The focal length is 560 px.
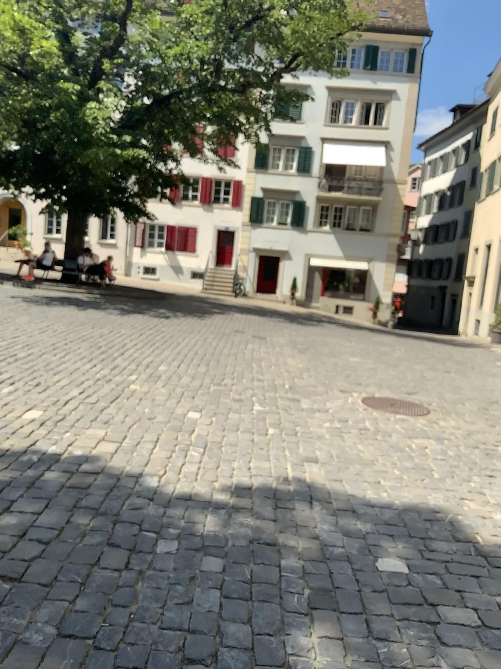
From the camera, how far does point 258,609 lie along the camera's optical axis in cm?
248

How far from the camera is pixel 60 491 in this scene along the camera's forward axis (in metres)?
3.38

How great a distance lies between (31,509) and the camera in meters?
3.12

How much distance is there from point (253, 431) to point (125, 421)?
1098 mm

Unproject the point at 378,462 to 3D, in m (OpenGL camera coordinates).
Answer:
(1.01, -1.03, -4.47)

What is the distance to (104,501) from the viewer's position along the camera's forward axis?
3311mm

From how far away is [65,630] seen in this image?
2207 millimetres

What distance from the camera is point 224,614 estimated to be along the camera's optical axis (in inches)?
95.2

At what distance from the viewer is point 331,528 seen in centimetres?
332

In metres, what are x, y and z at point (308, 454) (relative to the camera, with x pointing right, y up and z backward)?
(0.45, -0.97, -4.47)

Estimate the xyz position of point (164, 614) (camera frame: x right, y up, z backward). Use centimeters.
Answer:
(-37, -119, -238)

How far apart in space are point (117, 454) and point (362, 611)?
2135 mm

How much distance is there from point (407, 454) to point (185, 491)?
2047 mm

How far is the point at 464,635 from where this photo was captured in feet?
8.05

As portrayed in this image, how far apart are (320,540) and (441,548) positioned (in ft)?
2.27

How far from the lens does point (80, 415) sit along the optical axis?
476 centimetres
